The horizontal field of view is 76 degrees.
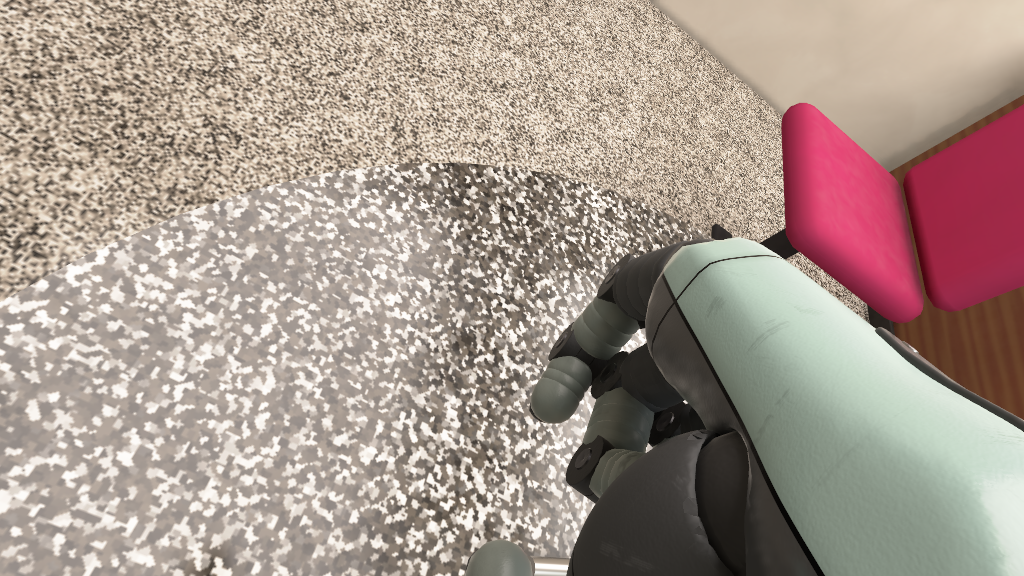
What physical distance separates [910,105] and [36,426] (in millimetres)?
3228

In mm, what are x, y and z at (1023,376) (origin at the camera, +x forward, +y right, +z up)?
(1985, 1538, -266)

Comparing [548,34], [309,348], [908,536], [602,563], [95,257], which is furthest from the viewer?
[548,34]

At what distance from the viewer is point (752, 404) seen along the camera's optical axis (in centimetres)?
9.4

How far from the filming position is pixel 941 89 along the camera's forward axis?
270.3 centimetres

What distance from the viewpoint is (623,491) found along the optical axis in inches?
4.03

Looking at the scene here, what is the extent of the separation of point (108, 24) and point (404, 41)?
0.70 m

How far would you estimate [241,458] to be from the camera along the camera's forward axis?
1.205ft

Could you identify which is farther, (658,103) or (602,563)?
(658,103)

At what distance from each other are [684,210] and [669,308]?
2115 millimetres

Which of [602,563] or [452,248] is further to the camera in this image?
[452,248]

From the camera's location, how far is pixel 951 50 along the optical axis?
257.8 cm

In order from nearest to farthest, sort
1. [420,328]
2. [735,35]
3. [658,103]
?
[420,328]
[658,103]
[735,35]

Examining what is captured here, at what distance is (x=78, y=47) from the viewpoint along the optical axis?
123.0 centimetres

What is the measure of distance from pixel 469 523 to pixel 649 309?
333mm

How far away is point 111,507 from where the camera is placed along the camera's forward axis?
0.33 m

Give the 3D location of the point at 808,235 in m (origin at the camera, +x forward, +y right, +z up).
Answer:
(1.485, 0.667, 0.118)

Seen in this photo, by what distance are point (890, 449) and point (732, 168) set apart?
256.2 cm

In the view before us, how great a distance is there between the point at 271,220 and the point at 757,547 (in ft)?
1.36

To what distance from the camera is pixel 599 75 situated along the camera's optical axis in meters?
2.23

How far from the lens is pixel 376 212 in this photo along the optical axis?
19.46 inches

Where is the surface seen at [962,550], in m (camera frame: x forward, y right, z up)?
(0.064, 0.044, -0.026)
